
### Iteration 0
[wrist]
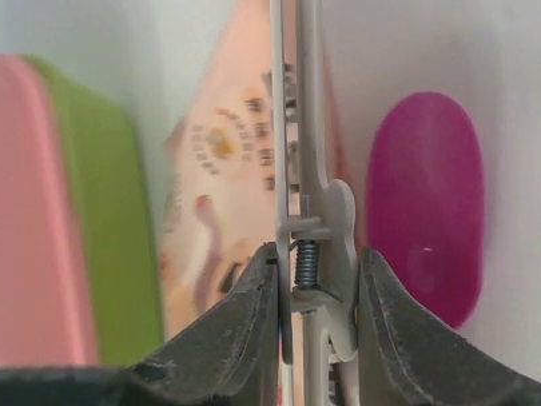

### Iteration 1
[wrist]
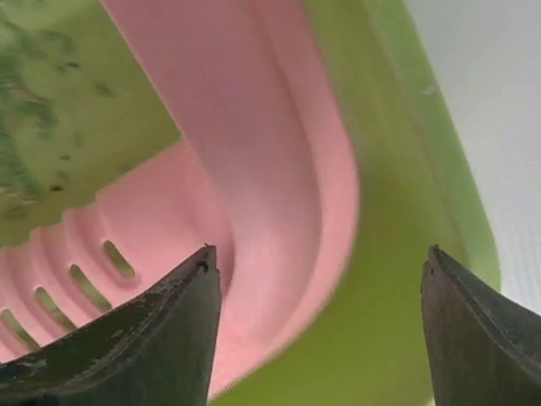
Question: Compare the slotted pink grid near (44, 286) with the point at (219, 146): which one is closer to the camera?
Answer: point at (219, 146)

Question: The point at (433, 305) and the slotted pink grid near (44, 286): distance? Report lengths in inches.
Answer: 6.4

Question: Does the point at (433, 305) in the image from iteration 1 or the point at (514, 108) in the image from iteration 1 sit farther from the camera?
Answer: point at (514, 108) in the image from iteration 1

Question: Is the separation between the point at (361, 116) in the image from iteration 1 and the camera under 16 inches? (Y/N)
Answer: Y

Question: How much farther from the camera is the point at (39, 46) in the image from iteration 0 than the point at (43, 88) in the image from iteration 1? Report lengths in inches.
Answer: 12.8

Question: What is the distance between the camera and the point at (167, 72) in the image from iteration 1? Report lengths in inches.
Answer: 7.5

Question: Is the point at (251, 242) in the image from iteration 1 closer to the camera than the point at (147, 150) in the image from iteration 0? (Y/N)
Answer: Y

